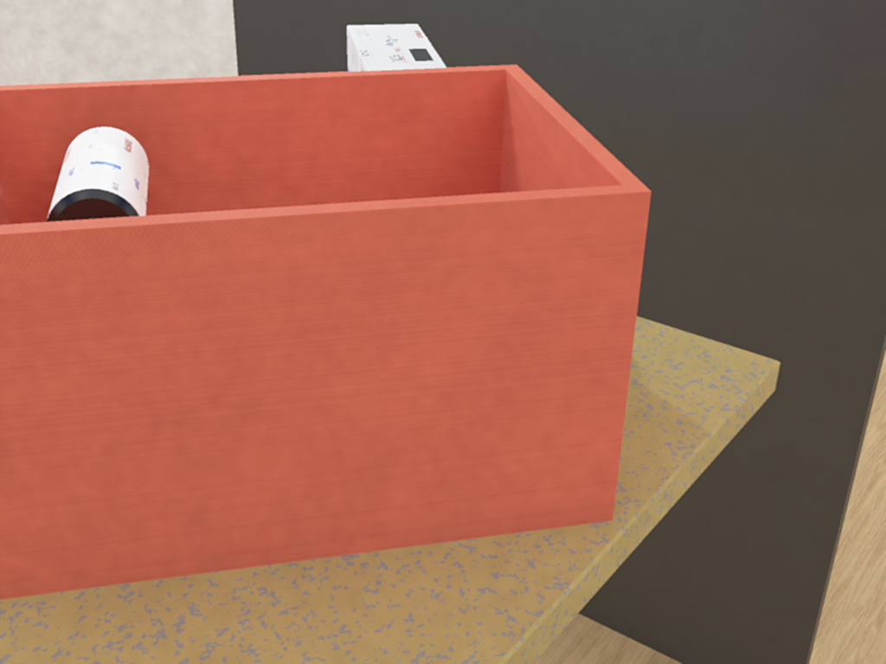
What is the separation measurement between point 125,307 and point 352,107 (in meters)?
0.292

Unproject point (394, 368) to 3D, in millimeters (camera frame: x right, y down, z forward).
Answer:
(-27, 20, 597)

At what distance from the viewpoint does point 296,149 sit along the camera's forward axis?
0.784 m

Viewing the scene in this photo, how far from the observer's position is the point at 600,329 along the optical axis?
0.615m

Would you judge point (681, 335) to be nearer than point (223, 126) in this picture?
No

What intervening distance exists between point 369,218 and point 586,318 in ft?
0.458

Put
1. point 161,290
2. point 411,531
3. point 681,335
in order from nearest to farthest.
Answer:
point 161,290, point 411,531, point 681,335

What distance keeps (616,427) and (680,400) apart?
0.177 m

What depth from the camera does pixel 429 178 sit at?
81.7 centimetres

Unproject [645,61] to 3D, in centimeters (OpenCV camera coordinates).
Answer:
(22.3, -29.8, 120.4)

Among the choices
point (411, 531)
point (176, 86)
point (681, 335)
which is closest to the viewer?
point (411, 531)

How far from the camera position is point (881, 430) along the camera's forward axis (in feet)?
6.693

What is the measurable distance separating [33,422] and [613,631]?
1166 millimetres

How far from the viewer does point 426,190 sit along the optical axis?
0.822 m

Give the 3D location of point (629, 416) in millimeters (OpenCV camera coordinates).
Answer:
(135, 61, 791)

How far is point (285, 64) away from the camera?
1526mm

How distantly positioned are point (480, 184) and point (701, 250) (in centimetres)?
50.0

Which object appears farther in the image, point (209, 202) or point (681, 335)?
point (681, 335)

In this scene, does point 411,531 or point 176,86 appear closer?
point 411,531

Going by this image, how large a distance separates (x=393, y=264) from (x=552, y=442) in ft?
0.513

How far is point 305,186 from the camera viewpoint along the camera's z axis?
0.799 m

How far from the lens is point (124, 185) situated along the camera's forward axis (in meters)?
0.628

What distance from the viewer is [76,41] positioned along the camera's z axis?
3483 mm
